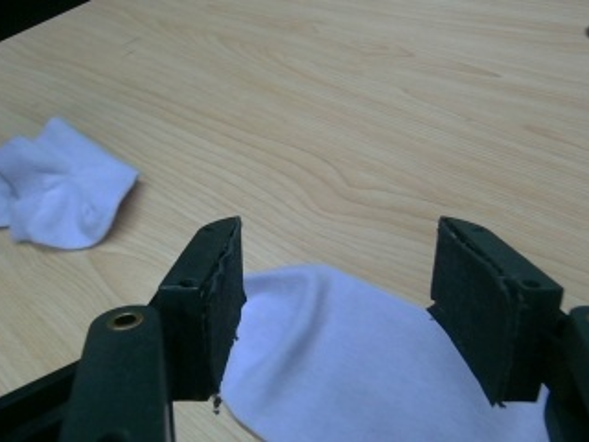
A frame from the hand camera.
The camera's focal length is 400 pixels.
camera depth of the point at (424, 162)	250 millimeters
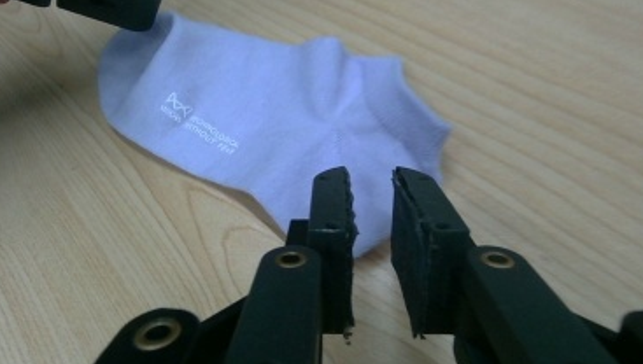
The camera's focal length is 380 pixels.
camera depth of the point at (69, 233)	155 millimeters
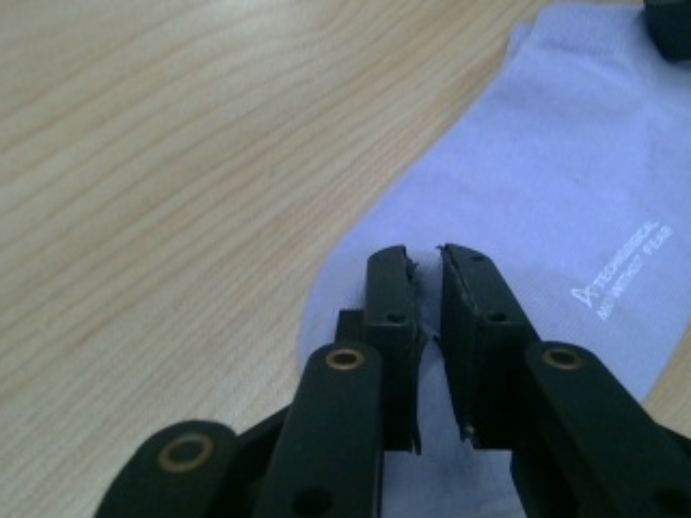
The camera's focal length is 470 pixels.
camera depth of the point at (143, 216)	134 millimeters
